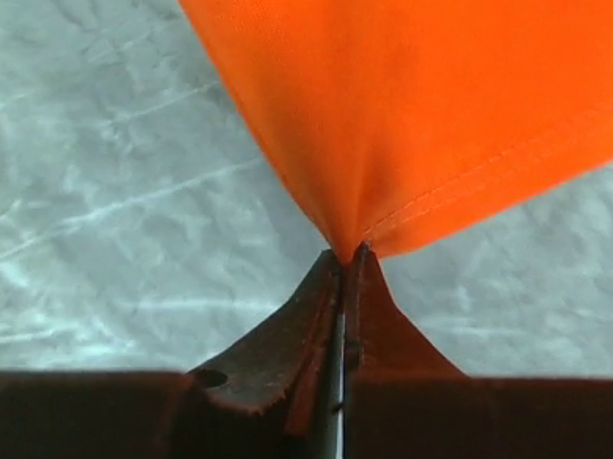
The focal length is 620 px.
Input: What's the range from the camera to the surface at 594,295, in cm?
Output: Somewhere near 20.5 centimetres.
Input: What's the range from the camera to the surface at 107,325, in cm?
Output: Somewhere near 19.0 centimetres.
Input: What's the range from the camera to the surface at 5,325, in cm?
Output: Somewhere near 18.5 centimetres.
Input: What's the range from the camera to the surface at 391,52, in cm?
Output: Somewhere near 13.2 centimetres.
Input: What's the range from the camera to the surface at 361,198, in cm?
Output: Somewhere near 15.5 centimetres.
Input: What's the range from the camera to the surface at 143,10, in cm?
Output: Somewhere near 12.3 centimetres.
